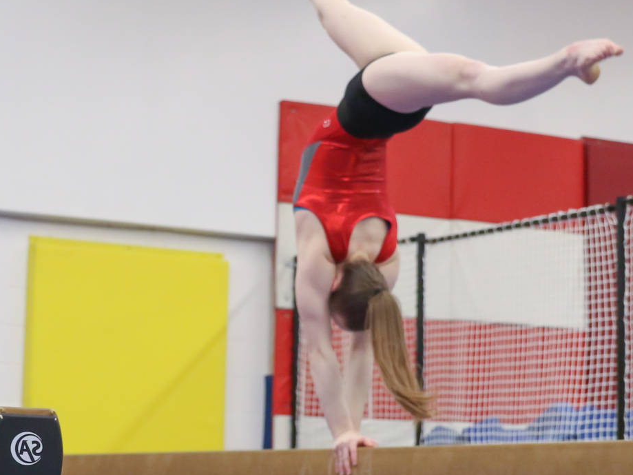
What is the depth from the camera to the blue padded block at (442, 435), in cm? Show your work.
Edge pixels: (421, 442), (469, 441)
Real size across the view ≈ 27.7 cm
Size in the image = √((469 - 421)² + (442 - 441)²) = 48 px
Focal length ≈ 1290 px
Depth = focal length × real size / size in the image = 1290 × 27.7 / 48 = 744.4 cm
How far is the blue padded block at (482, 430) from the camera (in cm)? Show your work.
Edge pixels: (461, 432), (509, 431)
Real size across the view ≈ 26.6 cm
Size in the image = √((509 - 461)² + (432 - 431)²) = 48 px
Depth = focal length × real size / size in the image = 1290 × 26.6 / 48 = 714.9 cm
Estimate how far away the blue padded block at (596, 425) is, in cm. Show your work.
Edge pixels: (577, 426), (616, 426)
Real size across the view ≈ 19.7 cm
Size in the image = 616 - 577 = 39 px
Depth = focal length × real size / size in the image = 1290 × 19.7 / 39 = 651.6 cm
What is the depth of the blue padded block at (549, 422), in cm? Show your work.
Edge pixels: (529, 424), (576, 424)
Real size across the view ≈ 24.5 cm
Size in the image = 576 - 529 = 47 px
Depth = focal length × real size / size in the image = 1290 × 24.5 / 47 = 672.4 cm
